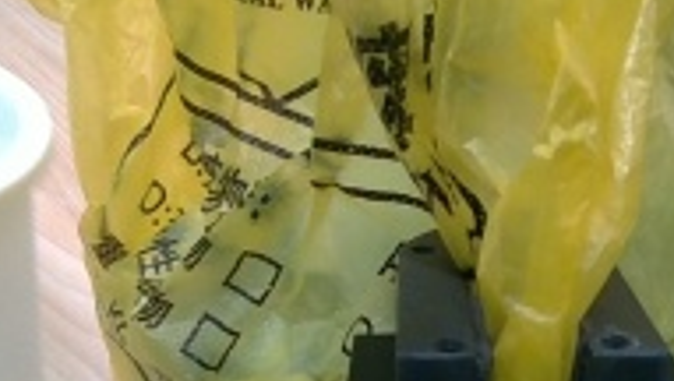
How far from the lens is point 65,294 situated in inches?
14.17

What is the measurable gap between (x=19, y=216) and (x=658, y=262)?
160mm

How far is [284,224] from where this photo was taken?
12.0 centimetres

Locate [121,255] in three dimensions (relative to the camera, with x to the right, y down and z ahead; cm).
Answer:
(-3.5, 1.1, 13.1)

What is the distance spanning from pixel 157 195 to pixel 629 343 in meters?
0.085

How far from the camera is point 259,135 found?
12.5 cm

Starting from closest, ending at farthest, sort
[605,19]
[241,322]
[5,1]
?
[605,19]
[241,322]
[5,1]

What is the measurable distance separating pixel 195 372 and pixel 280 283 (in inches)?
0.74

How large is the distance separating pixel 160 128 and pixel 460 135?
0.222 ft

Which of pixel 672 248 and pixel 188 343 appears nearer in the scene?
pixel 672 248

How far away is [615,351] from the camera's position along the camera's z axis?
72 mm

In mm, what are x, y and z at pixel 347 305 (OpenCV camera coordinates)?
(2, 17, 111)

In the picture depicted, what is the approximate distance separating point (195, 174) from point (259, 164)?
0.045 ft

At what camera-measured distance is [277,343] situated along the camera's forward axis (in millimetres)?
117

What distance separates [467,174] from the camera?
0.274 ft

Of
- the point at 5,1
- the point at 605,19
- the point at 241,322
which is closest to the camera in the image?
the point at 605,19

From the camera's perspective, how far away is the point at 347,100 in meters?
0.107

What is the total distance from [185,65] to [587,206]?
0.076m

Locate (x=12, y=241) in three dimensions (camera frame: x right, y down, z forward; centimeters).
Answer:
(-7.9, 1.3, 20.0)

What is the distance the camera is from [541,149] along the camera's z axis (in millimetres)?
78

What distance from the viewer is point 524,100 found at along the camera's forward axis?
3.10 inches

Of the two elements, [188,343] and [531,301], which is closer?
[531,301]
